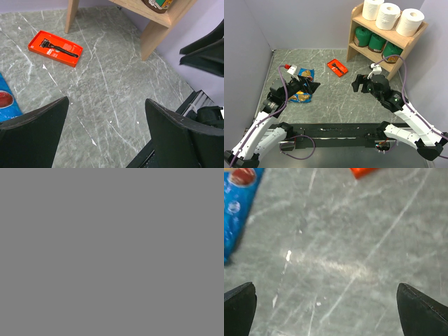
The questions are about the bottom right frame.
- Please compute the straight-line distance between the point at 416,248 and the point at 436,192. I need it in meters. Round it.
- My estimate is 0.10 meters.
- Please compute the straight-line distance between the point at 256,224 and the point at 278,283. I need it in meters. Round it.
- My estimate is 0.14 meters.
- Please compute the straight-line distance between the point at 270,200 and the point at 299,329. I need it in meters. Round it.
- My estimate is 0.27 meters.
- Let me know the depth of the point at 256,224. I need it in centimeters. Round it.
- It's about 51 centimeters away.
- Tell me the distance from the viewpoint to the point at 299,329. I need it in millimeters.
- Roughly 429 millimeters.
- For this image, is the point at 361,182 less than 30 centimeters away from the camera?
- No
